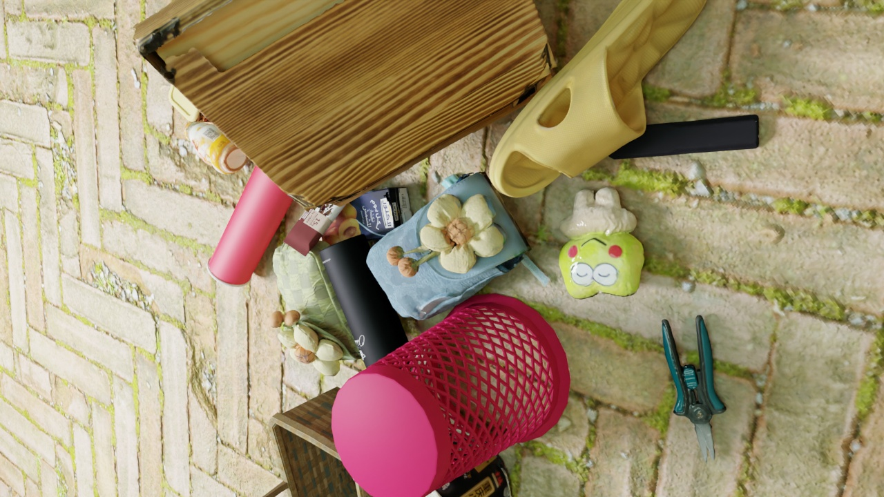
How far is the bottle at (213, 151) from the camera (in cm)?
95.4
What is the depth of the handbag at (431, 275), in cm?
70.9
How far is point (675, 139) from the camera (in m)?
0.600
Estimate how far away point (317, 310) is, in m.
0.782
